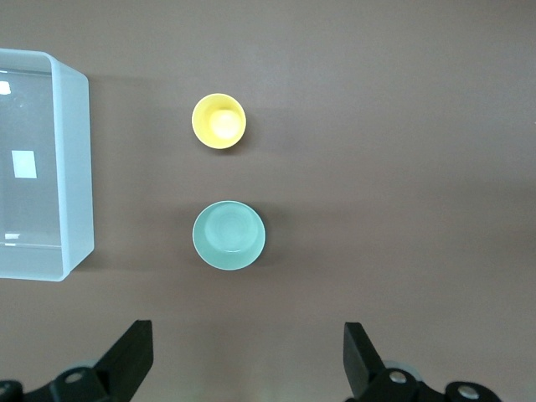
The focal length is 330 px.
The pale mint-green bowl measures 12.6 centimetres across.
The pale mint-green bowl is at a depth of 58.7 centimetres.
Along the camera's viewing axis, the yellow cup is 54.0 centimetres out.
